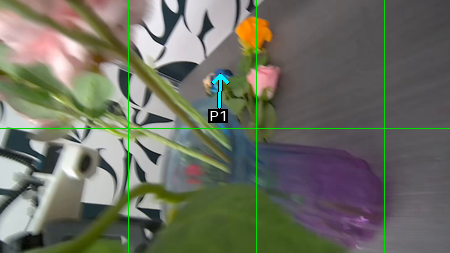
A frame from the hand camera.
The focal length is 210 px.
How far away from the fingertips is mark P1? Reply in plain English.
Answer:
The fingertips are 16.6 inches from mark P1.
